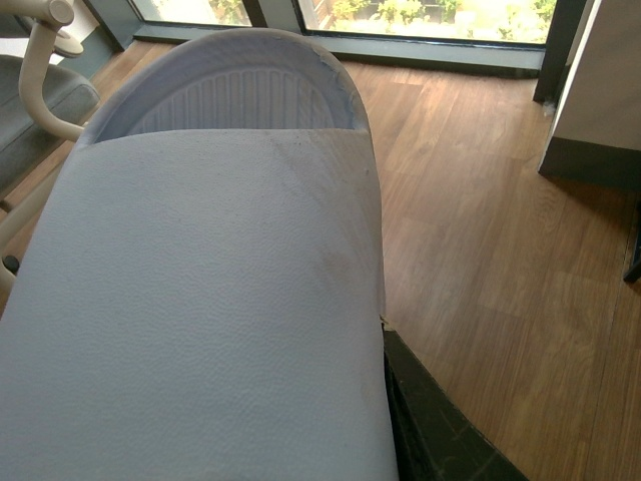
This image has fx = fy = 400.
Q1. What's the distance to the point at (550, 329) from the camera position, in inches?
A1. 24.0

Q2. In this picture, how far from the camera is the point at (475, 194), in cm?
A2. 77.6

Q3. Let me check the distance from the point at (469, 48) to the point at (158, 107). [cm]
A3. 106.2

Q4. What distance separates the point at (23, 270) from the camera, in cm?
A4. 7.5

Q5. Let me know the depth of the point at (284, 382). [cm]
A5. 6.1

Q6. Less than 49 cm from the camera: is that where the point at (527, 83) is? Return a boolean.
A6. False

